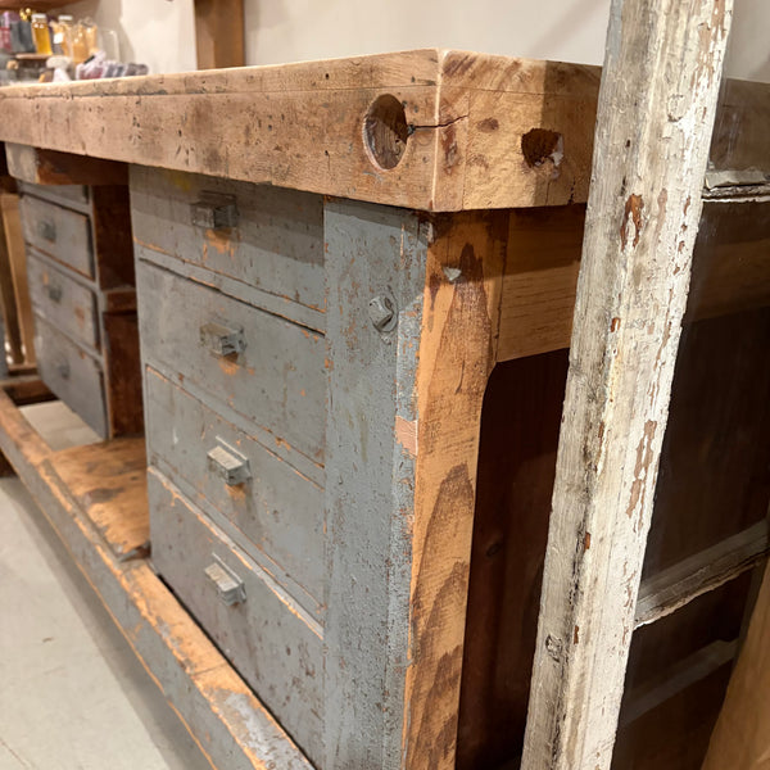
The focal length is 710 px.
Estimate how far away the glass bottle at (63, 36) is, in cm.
277.3
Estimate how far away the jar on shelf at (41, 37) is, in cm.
302.5
